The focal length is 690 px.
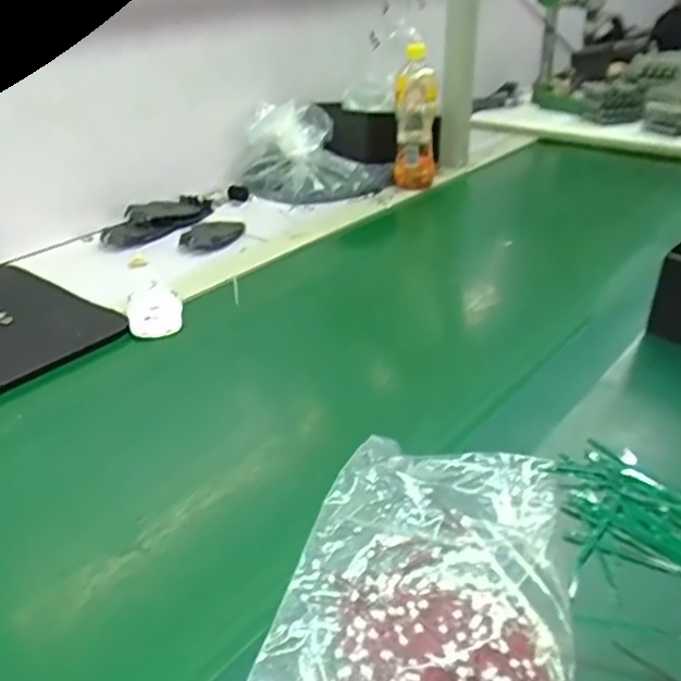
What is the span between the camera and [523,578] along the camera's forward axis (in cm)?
43.9

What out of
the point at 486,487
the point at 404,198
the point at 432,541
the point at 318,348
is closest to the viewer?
the point at 432,541

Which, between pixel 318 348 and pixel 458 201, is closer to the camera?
pixel 458 201

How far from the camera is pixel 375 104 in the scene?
1203 millimetres

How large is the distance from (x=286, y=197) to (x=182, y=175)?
0.171m

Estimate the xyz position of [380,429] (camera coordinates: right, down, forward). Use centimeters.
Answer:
(8.1, 18.1, 140.4)

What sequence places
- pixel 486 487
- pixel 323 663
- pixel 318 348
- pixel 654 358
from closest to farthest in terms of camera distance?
pixel 323 663 → pixel 486 487 → pixel 654 358 → pixel 318 348

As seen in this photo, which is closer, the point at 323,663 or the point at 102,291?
the point at 323,663

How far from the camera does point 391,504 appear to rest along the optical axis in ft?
1.604

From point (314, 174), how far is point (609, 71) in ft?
3.250

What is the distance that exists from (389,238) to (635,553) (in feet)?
2.714

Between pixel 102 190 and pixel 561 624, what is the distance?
2.937 ft

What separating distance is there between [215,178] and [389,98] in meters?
0.334

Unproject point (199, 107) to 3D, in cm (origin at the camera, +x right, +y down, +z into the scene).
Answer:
(-22.7, -37.6, 111.0)

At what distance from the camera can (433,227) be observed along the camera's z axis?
120.5cm

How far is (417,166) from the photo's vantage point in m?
1.134

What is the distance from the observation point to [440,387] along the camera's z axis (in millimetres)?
1390

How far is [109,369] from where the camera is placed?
72.4 centimetres

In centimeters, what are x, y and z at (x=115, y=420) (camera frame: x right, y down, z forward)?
(-23.2, 8.2, 71.0)

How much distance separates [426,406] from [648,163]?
2.408 feet

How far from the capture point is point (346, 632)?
1.324ft

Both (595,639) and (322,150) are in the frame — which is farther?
(322,150)

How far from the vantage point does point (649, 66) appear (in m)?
1.494
